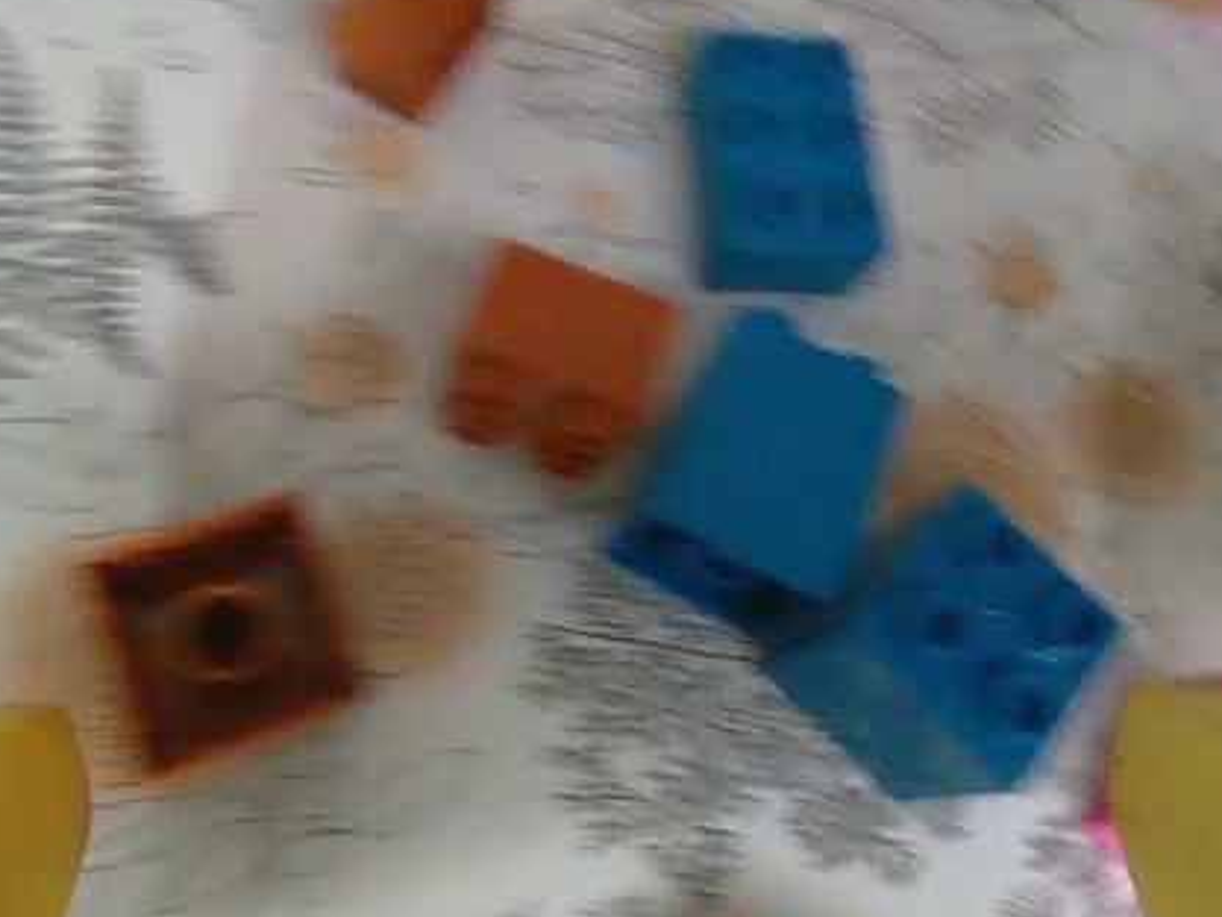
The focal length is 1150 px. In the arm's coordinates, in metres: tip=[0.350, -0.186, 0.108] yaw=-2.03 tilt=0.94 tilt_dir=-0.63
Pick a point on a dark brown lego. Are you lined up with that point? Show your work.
Dark brown lego: pixel (221, 633)
Spot straight below the gripper: (456, 827)
Offset right in the image ≈ -0.036 m
Offset up in the image ≈ 0.023 m
Image right, in the arm's axes = (cos(yaw), sin(yaw)) = (cos(-2.03), sin(-2.03)) = (-0.443, -0.896)
Image up, in the arm's axes = (-sin(yaw), cos(yaw)) = (0.896, -0.443)
Move = offset right * image right + offset up * image up = -0.036 * (-0.443, -0.896) + 0.023 * (0.896, -0.443) = (0.037, 0.022) m
Target = tip + move = (0.350, -0.186) + (0.037, 0.022) = (0.387, -0.164) m
Length of the move = sqrt(0.037^2 + 0.022^2) = 0.043 m
Lined up (within 0.02 m)? 0.043 >= 0.02, so no
